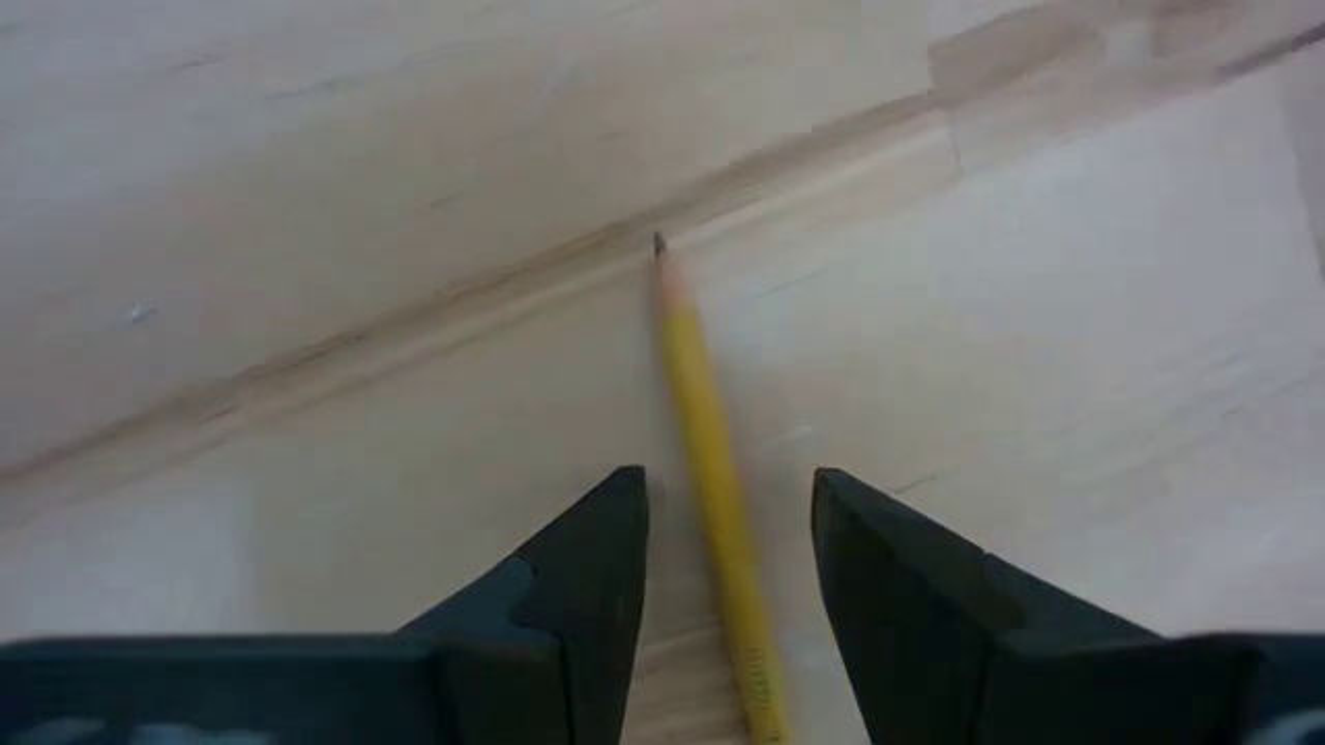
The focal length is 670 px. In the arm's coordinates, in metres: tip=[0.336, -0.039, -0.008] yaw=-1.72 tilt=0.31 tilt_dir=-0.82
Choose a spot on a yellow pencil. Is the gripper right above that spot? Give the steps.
Yellow pencil: at (707, 466)
Spot straight below the gripper: (730, 495)
Gap right in the picture ≈ -0.007 m
Gap up in the picture ≈ 0.008 m
Picture right, in the arm's axes = (cos(yaw), sin(yaw)) = (cos(-1.72), sin(-1.72)) = (-0.149, -0.989)
Picture up, in the arm's axes = (-sin(yaw), cos(yaw)) = (0.989, -0.149)
Move = gap right × picture right + gap up × picture up = -0.007 × (-0.149, -0.989) + 0.008 × (0.989, -0.149) = (0.009, 0.006) m
New position = tip + move = (0.336, -0.039) + (0.009, 0.006) = (0.345, -0.033) m
Distance to move = √(0.009² + 0.006²) = 0.011 m
Lined up (within 0.02 m)? 0.011 < 0.02, so yes
